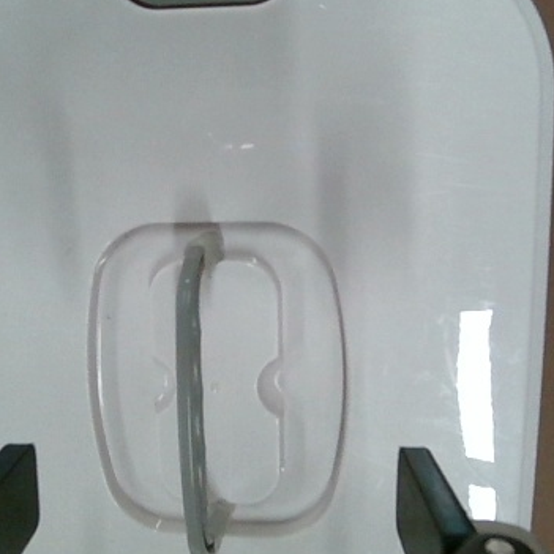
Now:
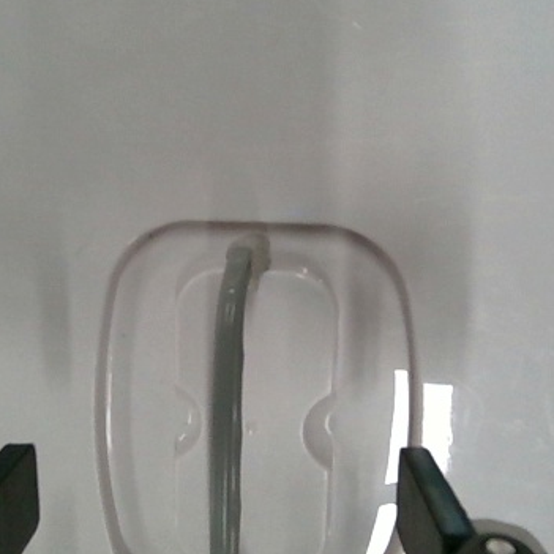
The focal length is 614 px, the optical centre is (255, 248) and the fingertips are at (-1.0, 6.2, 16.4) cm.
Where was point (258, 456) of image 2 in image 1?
[221, 409]
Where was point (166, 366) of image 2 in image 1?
[144, 341]
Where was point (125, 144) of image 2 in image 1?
[100, 163]
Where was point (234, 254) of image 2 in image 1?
[189, 251]
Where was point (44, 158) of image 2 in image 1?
[35, 177]
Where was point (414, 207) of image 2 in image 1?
[336, 206]
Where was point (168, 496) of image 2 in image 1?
[151, 445]
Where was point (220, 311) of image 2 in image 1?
[179, 298]
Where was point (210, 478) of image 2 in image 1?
[179, 434]
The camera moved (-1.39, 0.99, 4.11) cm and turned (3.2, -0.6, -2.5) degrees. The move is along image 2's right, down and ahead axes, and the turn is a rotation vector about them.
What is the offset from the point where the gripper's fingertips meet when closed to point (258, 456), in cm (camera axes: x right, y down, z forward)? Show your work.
Match in image 1: (221, 409)
Lens distortion: small
With the camera's turn undone = (221, 409) rotated by (-3.2, 0.6, 2.5) degrees = (219, 445)
Parallax in x = 219 − 258 = -39 px
Pixels from centre = 219 − 255 = -36 px
Depth = (focal length × move right − pixels from centre × move ahead) / parallax = (614 × (-1.39) − (-36) × 4.11) / (-39) = (-853.46 − (-147.96)) / (-39) = -705.5 / (-39) = 18.1 cm
Right of the camera = (x − centre x) × depth / focal length = (258 − 255) × 18.1 / 614 = 0.1 cm
Down from the camera = (y − centre y) × depth / focal length = (456 − 248) × 18.1 / 614 = 6.1 cm
Offset = (right, down, depth) − fingertips = (0.1, 6.1, 18.1) − (-1.0, 6.2, 16.4) = (1.1, -0.1, 1.7) cm
Would closing now pinch that exact spot? no
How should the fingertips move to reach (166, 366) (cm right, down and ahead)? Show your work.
Match in image 1: (144, 341)
Lens distortion: small
With the camera's turn undone = (144, 341) rotated by (-3.2, 0.6, 2.5) degrees = (145, 371)
Parallax in x = 145 − 166 = -21 px
Pixels from centre = 145 − 255 = -110 px
Depth = (focal length × move right − pixels from centre × move ahead) / parallax = (614 × (-1.39) − (-110) × 4.11) / (-21) = (-853.46 − (-452.1)) / (-21) = -401.36 / (-21) = 19.1 cm
Right of the camera = (x − centre x) × depth / focal length = (166 − 255) × 19.1 / 614 = -2.8 cm
Down from the camera = (y − centre y) × depth / focal length = (366 − 248) × 19.1 / 614 = 3.7 cm
Offset = (right, down, depth) − fingertips = (-2.8, 3.7, 19.1) − (-1.0, 6.2, 16.4) = (-1.8, -2.5, 2.7) cm
Would closing now pinch that exact spot? no
